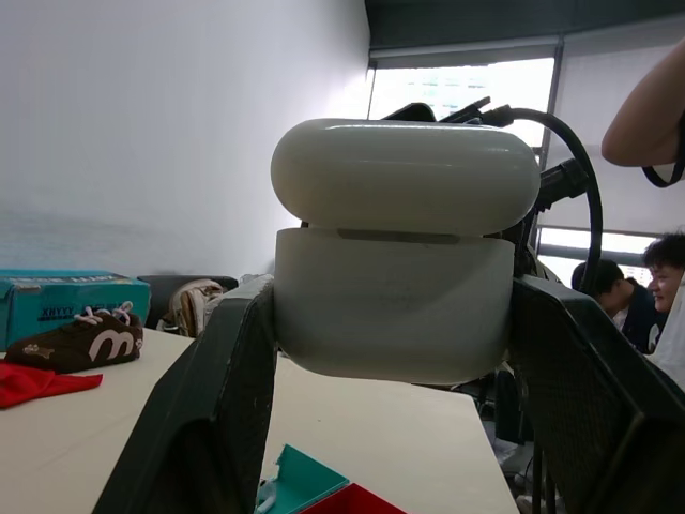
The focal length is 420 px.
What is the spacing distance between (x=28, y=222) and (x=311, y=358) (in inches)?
37.03

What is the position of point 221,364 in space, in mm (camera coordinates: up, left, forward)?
(-16, 18, 65)

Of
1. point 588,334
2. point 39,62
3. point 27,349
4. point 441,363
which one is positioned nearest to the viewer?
point 588,334

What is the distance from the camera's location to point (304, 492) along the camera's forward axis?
0.35 metres

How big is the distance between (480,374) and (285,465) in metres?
0.33

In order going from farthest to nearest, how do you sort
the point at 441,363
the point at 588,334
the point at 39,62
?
the point at 39,62, the point at 441,363, the point at 588,334

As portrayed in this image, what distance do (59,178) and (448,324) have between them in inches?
39.70

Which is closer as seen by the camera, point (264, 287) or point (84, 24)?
point (264, 287)

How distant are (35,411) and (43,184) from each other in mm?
573

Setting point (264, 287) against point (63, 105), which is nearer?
point (264, 287)

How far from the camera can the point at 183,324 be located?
1.06m

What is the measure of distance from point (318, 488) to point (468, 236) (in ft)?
1.07

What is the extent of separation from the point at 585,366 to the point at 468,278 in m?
0.03

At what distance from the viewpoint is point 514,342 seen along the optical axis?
9.1cm

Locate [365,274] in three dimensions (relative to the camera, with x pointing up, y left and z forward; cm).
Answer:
(-0.3, -0.5, 8.8)

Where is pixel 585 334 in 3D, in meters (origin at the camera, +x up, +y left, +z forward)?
(-0.012, -0.039, 0.067)

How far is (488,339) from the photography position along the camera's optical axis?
0.286 ft

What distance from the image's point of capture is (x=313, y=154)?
0.08 meters

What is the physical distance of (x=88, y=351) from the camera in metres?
0.58

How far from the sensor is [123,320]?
66.7 centimetres

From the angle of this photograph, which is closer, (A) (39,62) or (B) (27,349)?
(B) (27,349)

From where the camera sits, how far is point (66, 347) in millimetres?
566

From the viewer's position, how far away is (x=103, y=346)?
0.60 m
